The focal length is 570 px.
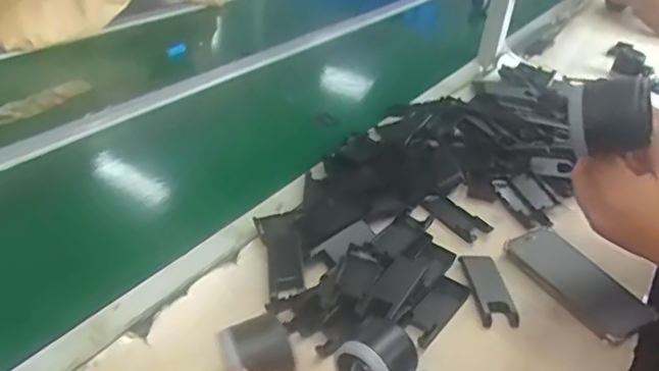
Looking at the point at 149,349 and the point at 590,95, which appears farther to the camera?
the point at 149,349

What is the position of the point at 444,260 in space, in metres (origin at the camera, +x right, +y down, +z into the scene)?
(0.136, 0.089, 0.681)

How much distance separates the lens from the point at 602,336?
605mm

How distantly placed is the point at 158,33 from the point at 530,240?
1036 millimetres

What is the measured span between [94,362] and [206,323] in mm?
103

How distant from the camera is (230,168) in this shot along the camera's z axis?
1.816 metres

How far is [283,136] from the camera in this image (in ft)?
5.562

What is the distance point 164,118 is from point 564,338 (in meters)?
1.449

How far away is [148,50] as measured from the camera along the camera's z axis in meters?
1.353

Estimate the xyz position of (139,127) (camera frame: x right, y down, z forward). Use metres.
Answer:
(-0.592, -0.179, 1.787)

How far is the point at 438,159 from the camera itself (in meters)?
0.854

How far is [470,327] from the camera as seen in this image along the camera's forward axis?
23.28 inches

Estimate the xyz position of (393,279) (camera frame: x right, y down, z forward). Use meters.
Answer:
(0.069, 0.102, 0.623)

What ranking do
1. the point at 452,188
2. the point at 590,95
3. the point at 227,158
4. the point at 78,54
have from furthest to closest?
the point at 227,158, the point at 78,54, the point at 452,188, the point at 590,95

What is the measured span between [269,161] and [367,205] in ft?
3.430

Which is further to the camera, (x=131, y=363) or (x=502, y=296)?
(x=502, y=296)

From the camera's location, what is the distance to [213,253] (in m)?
0.664

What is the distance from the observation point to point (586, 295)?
2.124 feet

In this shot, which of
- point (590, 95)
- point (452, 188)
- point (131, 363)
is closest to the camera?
point (590, 95)

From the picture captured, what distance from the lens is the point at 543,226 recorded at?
29.57 inches

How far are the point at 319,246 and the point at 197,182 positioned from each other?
50.37 inches

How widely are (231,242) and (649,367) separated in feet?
1.587

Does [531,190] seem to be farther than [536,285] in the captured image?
Yes
